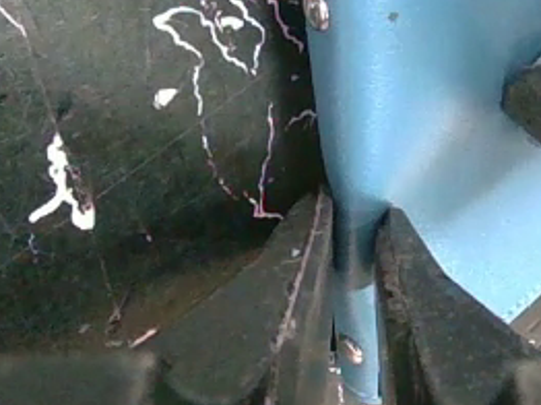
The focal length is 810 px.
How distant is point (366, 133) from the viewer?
0.128 meters

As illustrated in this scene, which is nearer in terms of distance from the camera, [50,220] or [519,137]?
[50,220]

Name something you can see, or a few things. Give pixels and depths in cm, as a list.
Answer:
- card holder (463, 34): 13.2 cm

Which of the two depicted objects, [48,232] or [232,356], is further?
[48,232]

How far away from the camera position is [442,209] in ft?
0.495

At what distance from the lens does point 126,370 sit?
37 mm

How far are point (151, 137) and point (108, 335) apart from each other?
33mm

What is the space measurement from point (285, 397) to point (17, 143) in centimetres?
6.0

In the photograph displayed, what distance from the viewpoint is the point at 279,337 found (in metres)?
0.088

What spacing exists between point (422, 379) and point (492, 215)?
9.6 centimetres

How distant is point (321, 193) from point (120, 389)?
11.3 cm

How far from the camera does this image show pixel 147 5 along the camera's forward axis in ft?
0.372

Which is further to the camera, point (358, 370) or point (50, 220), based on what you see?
point (358, 370)

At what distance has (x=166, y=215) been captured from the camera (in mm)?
131

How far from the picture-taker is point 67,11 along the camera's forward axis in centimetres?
10.7

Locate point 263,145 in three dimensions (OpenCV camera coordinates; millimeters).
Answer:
(-1, -10, 139)

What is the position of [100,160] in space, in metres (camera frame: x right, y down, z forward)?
(-0.024, -0.006, 0.119)

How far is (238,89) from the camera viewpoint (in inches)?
5.13
